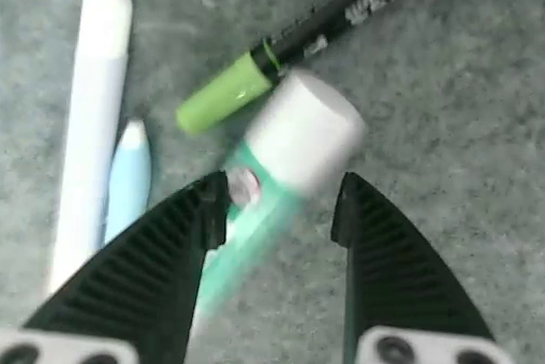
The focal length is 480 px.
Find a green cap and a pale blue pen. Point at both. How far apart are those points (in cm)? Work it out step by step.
Green cap: pixel (225, 93), depth: about 10.9 cm
Pale blue pen: pixel (128, 177), depth: about 12.3 cm
Gap in the image plane: about 3.3 cm
Depth gap = 12.3 - 10.9 = 1.4 cm
Straight-line distance = sqrt(gap in the image plane^2 + depth gap^2) = sqrt(3.3^2 + 1.4^2) = 3.6 cm
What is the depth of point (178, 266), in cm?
9.6
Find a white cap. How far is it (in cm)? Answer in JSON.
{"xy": [297, 135], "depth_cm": 10.3}
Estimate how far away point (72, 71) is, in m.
0.119
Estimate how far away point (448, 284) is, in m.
0.091
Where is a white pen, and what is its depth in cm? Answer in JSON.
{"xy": [93, 133], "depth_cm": 11.6}
